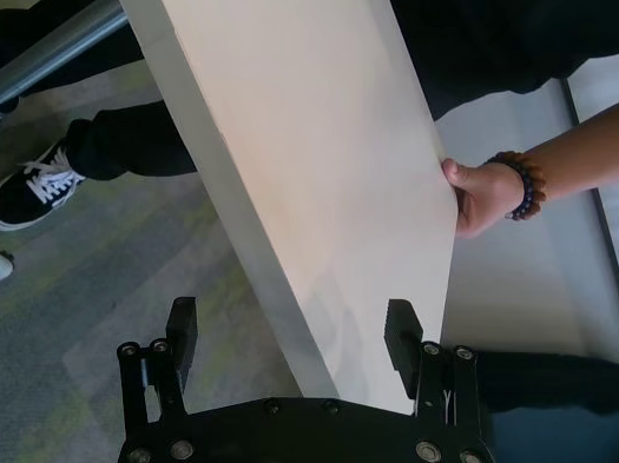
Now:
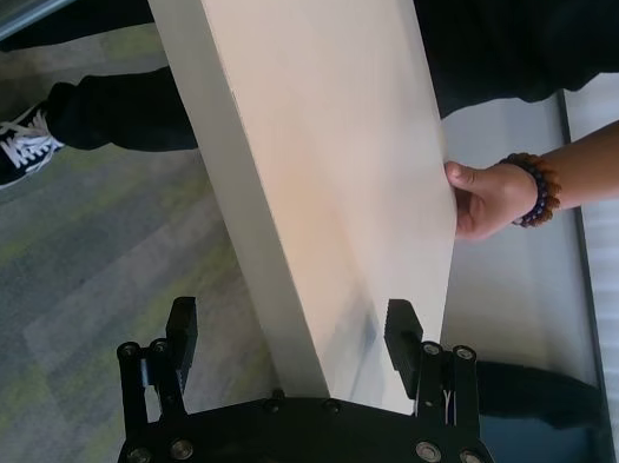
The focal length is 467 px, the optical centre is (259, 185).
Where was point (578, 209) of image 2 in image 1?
[595, 191]
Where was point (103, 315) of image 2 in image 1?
[136, 337]
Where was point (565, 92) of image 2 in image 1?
[567, 77]
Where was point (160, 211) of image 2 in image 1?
[182, 232]
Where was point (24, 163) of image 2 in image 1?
[50, 198]
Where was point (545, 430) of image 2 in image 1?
[589, 418]
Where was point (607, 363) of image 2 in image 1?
out of view
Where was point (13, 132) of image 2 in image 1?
[37, 170]
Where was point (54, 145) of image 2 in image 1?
[76, 179]
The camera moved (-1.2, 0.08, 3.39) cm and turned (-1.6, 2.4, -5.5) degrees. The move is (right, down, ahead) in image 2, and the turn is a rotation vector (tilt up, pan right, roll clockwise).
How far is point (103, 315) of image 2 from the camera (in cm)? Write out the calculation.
Same point in image 1: (136, 337)
Lens distortion: small
With the camera's turn undone = (136, 337) rotated by (1.6, -2.4, 5.5) degrees = (102, 311)
Disparity in y = 311 - 315 = -4 px, too small to triangulate
Depth by eye ~ 105.6 cm
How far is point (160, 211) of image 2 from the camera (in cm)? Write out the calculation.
Same point in image 1: (182, 232)
Lens distortion: small
With the camera's turn undone = (182, 232) rotated by (1.6, -2.4, 5.5) degrees = (158, 211)
Disparity in x = 158 - 160 = -2 px, too small to triangulate
Depth by eye ~ 128.8 cm
